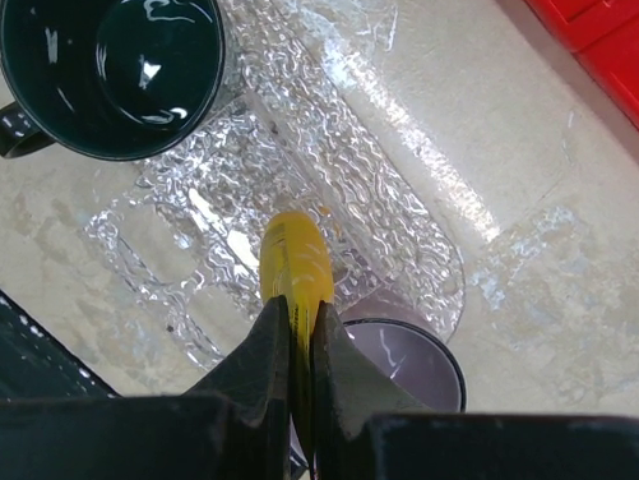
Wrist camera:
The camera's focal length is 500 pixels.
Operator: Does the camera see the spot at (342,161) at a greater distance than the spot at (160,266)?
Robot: yes
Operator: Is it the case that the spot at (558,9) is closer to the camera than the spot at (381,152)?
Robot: yes
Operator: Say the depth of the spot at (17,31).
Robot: 194 mm
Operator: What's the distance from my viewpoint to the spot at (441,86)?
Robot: 285 mm
